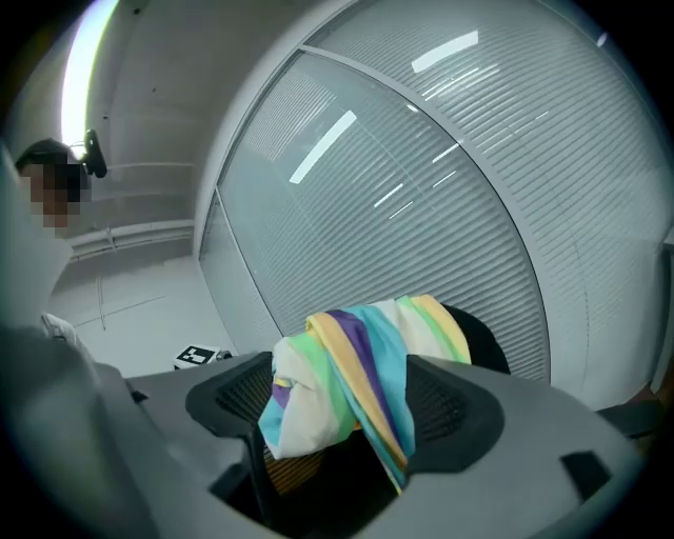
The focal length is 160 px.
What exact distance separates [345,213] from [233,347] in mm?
1773

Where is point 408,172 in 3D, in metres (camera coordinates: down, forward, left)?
(-0.265, 0.371, -0.191)

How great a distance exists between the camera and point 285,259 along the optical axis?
69.1 centimetres

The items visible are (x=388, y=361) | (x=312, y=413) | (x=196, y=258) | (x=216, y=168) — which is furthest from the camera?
(x=196, y=258)

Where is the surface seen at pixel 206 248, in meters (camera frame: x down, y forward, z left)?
(-0.212, 1.330, 1.310)

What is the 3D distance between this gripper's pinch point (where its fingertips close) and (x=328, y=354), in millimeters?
28

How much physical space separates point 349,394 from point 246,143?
1.181m

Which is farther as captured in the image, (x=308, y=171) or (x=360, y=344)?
(x=308, y=171)

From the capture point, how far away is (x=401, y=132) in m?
0.348

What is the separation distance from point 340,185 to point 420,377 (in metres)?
0.534

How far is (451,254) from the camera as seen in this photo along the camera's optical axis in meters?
0.358

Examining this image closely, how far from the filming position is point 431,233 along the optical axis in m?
0.376

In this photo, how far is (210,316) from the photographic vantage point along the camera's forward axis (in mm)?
1437

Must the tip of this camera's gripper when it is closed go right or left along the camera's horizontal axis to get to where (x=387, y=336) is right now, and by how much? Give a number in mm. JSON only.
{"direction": "right", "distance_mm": 54}

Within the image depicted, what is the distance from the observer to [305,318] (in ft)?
2.294

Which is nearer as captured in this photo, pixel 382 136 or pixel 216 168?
pixel 382 136

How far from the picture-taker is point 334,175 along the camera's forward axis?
1.599ft

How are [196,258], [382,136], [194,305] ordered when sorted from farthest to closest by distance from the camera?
[196,258] → [194,305] → [382,136]

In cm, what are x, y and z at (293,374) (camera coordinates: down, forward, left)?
(9.2, 12.3, 3.9)

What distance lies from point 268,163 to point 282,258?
0.471 meters

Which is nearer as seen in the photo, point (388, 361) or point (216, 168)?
point (388, 361)

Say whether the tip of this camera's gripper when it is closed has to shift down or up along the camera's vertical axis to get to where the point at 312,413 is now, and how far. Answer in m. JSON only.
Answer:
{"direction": "down", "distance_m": 0.057}

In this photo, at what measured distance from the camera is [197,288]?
1.494 m

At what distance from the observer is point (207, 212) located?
1.120m

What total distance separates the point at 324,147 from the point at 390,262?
0.459m

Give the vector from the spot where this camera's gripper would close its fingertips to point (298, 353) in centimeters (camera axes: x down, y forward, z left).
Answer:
(2.5, 3.1, 2.9)

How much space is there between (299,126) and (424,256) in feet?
2.258
